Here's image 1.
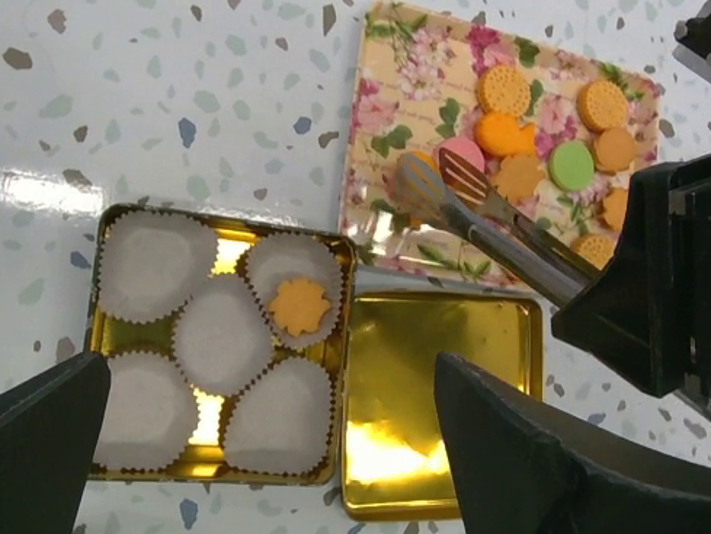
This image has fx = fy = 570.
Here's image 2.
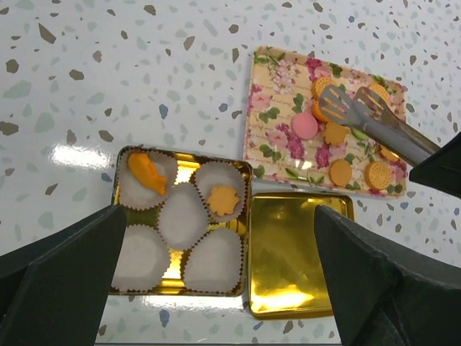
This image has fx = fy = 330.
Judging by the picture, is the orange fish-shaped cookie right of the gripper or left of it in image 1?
right

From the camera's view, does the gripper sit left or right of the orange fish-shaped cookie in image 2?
right

